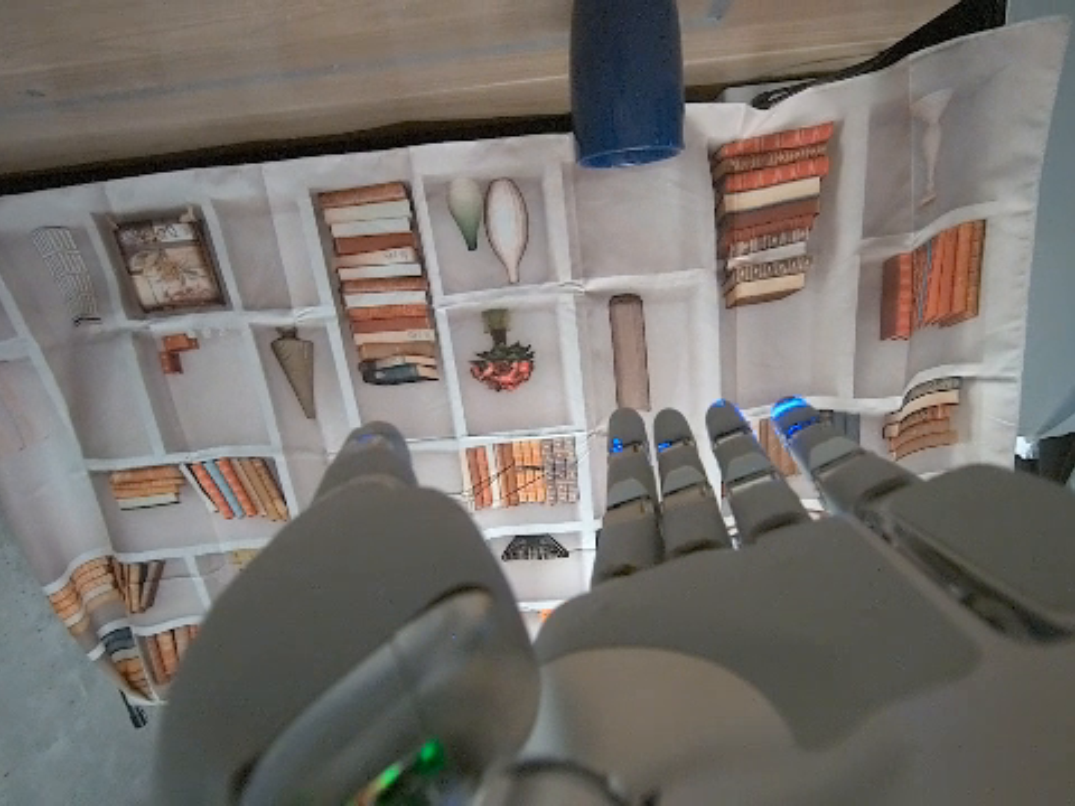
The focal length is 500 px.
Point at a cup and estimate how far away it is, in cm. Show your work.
Position in the image: (630, 83)
Opposite edges: (572, 85), (684, 85)
Size in the image = 684 - 572 = 112 px
Actual size ≈ 7.8 cm
Depth = focal length · actual size / size in the image = 500 · 7.8 / 112 = 34.8 cm
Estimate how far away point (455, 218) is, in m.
0.681
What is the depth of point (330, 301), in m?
0.726
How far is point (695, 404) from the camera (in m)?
0.736
